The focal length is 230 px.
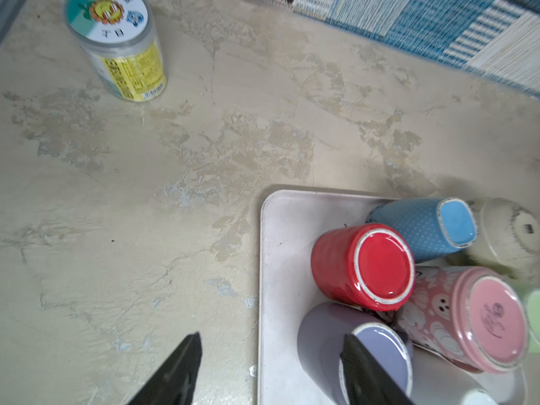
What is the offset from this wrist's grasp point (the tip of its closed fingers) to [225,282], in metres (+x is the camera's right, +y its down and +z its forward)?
(-0.053, 0.041, 0.181)

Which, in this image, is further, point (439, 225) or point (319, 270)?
point (319, 270)

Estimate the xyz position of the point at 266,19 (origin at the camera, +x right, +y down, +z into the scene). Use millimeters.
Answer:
(-5, -304, 392)

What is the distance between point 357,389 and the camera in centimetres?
8.7

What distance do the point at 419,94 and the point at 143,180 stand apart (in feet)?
1.646

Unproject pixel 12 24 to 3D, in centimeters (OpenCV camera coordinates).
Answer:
(-34.0, -22.1, 29.3)

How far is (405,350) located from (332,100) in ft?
1.100

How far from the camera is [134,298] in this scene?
25.2 cm

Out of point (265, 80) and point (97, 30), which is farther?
point (265, 80)

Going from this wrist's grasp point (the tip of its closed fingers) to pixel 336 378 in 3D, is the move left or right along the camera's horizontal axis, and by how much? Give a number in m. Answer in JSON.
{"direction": "right", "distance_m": 0.057}

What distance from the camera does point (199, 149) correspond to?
30.8 centimetres

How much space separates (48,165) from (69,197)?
4.6cm

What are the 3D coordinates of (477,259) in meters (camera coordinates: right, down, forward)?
(0.276, 0.070, 0.301)

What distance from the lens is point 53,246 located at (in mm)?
247

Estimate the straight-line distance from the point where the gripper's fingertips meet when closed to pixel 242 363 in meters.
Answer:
0.207

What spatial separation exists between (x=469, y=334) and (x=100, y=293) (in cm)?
35.9

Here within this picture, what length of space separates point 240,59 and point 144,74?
153 millimetres

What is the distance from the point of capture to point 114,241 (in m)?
0.260

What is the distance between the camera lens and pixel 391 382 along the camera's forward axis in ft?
0.215

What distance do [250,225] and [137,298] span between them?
14.6 centimetres

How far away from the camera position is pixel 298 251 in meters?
0.302

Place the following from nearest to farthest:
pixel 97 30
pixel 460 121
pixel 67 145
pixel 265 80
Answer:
pixel 97 30 → pixel 67 145 → pixel 265 80 → pixel 460 121

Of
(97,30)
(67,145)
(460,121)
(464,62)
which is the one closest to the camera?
(97,30)

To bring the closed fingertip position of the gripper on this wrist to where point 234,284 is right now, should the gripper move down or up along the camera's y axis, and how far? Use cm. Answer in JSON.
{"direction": "down", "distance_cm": 4.4}

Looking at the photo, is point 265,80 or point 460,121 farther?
point 460,121

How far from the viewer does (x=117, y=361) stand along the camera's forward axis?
0.775ft

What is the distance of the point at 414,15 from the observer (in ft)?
1.397
